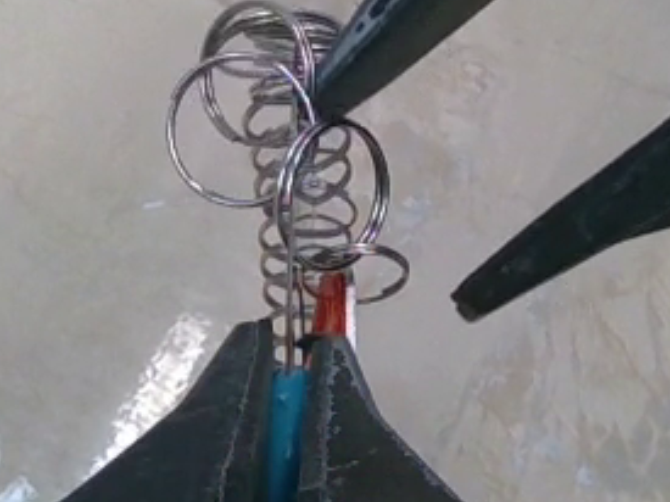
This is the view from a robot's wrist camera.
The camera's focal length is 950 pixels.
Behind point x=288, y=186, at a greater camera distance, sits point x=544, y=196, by twelve inches.
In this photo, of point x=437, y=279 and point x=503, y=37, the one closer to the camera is point x=437, y=279.
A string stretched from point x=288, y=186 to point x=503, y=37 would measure fifteen inches.
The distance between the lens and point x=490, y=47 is nineteen inches.
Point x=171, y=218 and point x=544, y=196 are seven inches apart.
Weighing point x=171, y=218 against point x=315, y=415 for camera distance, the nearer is point x=315, y=415.
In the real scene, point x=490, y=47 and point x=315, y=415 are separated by sixteen inches, point to point.
